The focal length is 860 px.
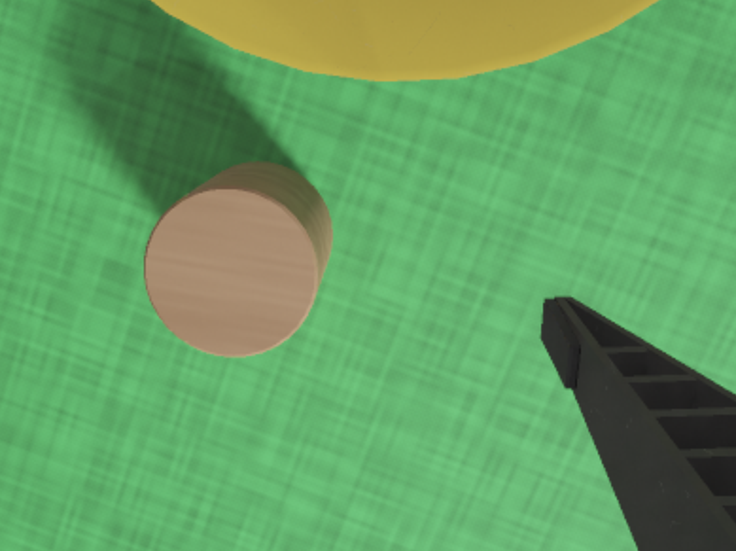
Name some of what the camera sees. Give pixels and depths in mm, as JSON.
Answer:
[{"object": "cylinder", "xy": [239, 260], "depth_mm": 211}]

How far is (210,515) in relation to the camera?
283 millimetres

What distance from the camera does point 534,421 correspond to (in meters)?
0.270

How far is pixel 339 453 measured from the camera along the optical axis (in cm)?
27.6

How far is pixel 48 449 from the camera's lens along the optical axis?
0.279m

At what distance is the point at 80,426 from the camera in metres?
0.277

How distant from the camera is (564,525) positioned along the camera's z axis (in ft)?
0.914

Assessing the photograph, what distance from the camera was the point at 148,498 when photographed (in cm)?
28.2
